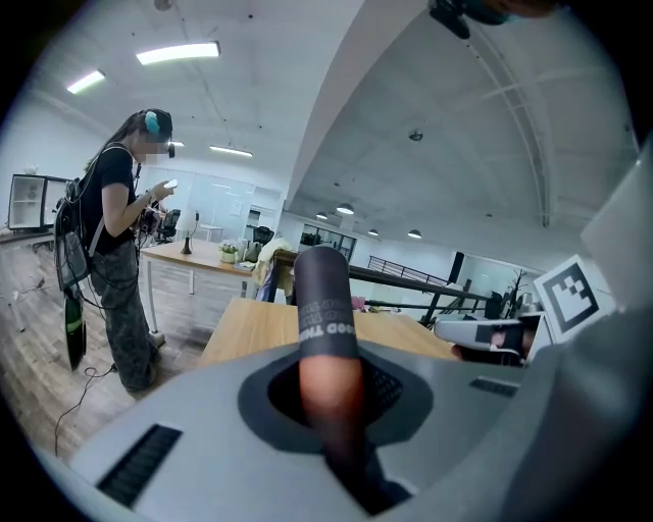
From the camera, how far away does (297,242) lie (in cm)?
674.4

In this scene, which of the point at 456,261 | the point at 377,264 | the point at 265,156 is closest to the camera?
the point at 265,156

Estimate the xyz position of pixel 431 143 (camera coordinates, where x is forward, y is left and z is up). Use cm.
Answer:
(213.0, -196.3, 223.5)

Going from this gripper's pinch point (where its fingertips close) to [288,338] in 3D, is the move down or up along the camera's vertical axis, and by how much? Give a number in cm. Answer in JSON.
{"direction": "down", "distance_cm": 22.4}

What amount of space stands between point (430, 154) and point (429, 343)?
11.586 ft

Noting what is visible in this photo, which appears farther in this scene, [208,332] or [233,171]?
[233,171]

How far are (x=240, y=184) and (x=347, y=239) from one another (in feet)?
16.211

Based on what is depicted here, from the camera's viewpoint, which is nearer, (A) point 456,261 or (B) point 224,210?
(B) point 224,210

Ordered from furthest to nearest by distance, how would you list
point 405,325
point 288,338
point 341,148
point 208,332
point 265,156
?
point 265,156 → point 341,148 → point 208,332 → point 405,325 → point 288,338

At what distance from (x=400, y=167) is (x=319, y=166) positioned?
2.238 m

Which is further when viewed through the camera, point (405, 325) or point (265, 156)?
point (265, 156)

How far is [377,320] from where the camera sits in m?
0.852

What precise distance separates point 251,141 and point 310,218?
383.8cm

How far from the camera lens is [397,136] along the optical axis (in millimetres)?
2309

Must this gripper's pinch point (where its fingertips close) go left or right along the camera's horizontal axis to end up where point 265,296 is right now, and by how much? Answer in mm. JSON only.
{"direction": "left", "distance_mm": 362}

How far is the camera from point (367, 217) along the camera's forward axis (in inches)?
264.21

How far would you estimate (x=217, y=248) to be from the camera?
144.2cm

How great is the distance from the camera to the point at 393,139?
2421 mm

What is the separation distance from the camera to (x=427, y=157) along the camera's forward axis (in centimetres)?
254.8

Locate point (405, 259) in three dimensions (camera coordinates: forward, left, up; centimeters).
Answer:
(626.0, -343.1, 9.7)

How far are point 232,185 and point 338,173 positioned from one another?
3301mm

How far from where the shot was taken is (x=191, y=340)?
3.421 feet

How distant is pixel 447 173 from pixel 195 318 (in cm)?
521.1

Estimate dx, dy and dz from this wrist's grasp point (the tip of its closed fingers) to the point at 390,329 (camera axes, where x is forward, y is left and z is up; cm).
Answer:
(66.3, -34.3, -32.3)

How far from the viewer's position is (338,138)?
2.813 metres

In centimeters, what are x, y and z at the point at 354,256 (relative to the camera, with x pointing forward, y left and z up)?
(735.4, -135.0, 25.7)

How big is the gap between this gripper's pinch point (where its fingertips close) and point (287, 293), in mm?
901
